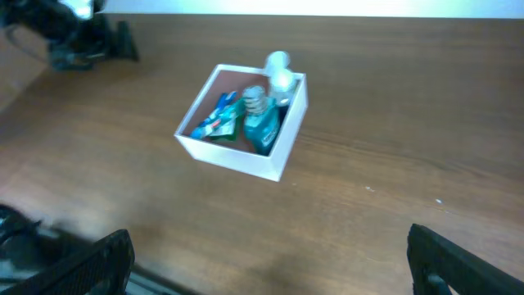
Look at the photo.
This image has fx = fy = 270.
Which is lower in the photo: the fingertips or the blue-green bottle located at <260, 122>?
The fingertips.
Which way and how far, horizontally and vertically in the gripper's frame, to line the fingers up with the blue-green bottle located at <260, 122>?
0.1 cm to the left, then 6.6 cm down.
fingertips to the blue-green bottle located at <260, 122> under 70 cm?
Yes.
